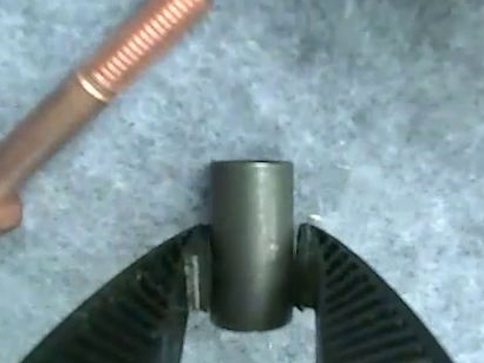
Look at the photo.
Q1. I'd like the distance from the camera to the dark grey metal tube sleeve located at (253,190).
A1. About 0.106 m.

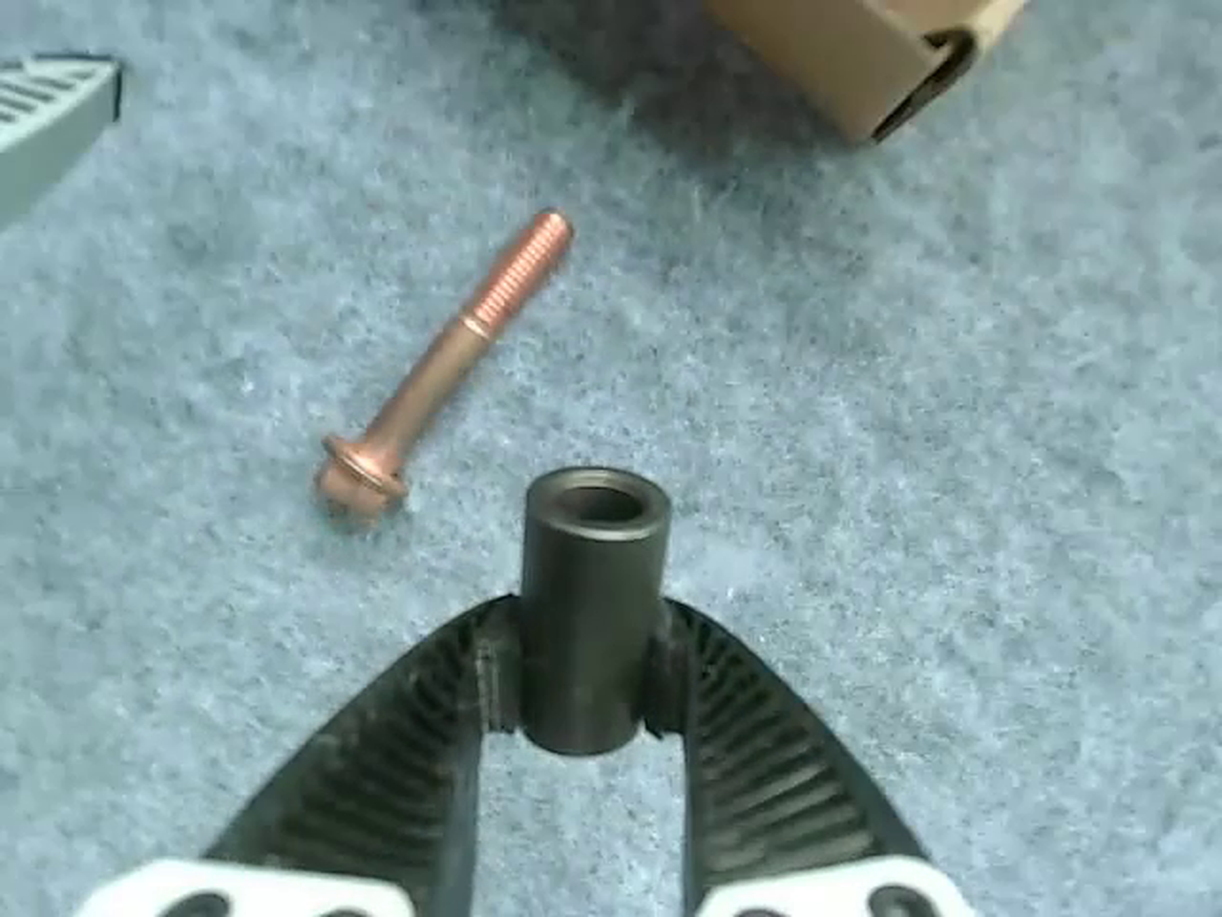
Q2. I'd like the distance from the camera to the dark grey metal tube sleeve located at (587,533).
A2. About 0.098 m.

